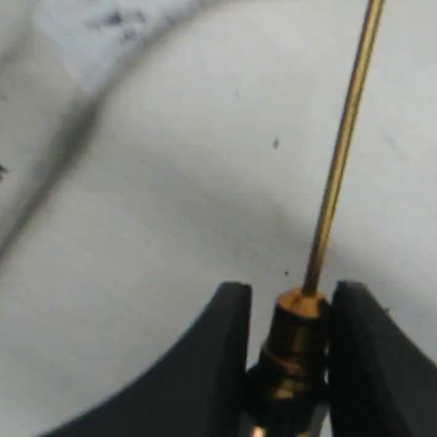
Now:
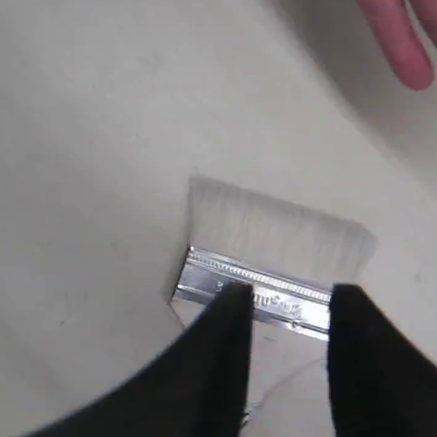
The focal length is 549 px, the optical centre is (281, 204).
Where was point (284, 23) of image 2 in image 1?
out of view
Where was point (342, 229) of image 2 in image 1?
out of view
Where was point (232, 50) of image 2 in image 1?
out of view
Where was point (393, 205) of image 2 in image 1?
out of view
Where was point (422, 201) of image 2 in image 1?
out of view
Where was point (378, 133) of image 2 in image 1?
out of view
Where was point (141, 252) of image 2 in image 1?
out of view
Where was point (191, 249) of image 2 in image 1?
out of view
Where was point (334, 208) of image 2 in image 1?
out of view
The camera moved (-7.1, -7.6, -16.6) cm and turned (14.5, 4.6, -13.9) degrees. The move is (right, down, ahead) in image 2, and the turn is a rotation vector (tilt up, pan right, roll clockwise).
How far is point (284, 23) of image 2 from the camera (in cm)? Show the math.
Match in image 1: out of view, so can't triangulate
Estimated depth: about 32.4 cm
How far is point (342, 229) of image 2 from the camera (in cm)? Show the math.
Match in image 1: out of view, so can't triangulate
Estimated depth: about 31.5 cm
